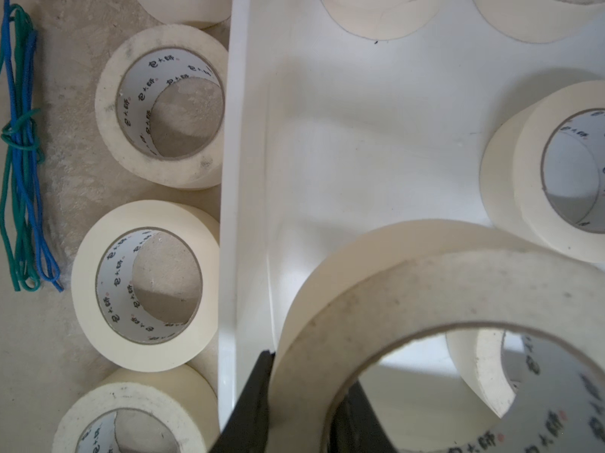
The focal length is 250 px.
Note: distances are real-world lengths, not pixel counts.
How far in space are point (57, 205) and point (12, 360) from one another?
0.441 feet

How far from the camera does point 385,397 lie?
209 mm

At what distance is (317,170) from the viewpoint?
8.41 inches

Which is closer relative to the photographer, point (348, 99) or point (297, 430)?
point (297, 430)

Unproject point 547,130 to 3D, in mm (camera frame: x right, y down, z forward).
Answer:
(168, -62, 172)

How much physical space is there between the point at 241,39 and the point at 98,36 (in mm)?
195

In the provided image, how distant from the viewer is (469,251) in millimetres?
56

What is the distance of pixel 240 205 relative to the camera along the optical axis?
0.129 metres

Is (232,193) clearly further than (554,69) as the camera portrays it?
No

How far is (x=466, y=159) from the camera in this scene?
0.209 m

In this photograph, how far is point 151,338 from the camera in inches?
7.57

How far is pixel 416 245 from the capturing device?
0.064 m

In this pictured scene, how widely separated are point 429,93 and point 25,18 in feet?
1.130

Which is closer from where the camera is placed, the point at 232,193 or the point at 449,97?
the point at 232,193

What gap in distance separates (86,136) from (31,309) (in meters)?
0.152

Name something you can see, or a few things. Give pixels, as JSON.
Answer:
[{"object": "blue-green cord", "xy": [20, 157]}]

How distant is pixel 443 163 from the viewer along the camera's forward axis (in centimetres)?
21.0

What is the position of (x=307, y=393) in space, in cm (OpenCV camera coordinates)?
(0.1, 4.0, 6.6)
